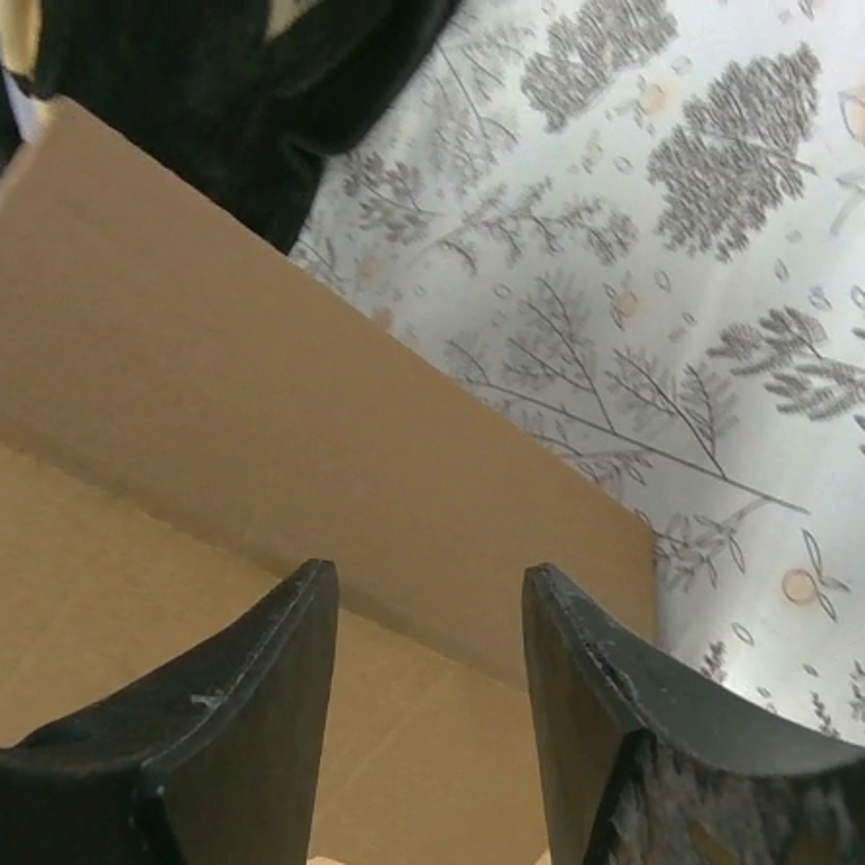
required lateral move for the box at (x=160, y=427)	left
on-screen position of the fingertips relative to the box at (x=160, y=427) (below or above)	below
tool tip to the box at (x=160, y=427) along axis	0.8 in
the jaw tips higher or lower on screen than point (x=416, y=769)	higher
